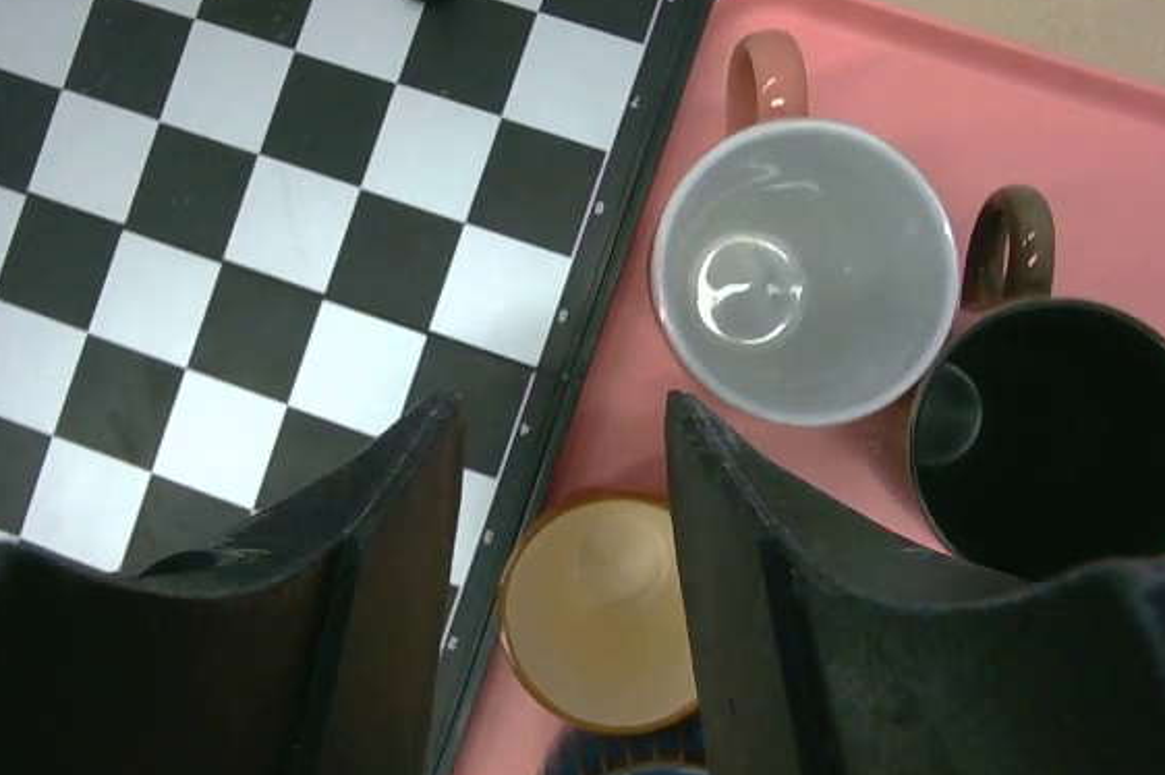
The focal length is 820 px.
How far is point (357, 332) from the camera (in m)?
0.26
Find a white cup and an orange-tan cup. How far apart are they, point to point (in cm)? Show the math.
White cup: pixel (807, 299), depth ~ 25.1 cm
Orange-tan cup: pixel (600, 614), depth ~ 21.6 cm
Gap across the image ~ 10.6 cm
Depth gap = 25.1 - 21.6 = 3.5 cm
Total distance = sqrt(gap across the image**2 + depth gap**2) = sqrt(10.6**2 + 3.5**2) = 11.2 cm
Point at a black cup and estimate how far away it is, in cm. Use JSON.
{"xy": [1062, 436], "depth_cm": 22.0}
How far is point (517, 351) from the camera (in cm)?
25.4
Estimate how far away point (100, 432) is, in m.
0.26
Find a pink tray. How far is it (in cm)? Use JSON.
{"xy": [1072, 156], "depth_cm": 26.2}
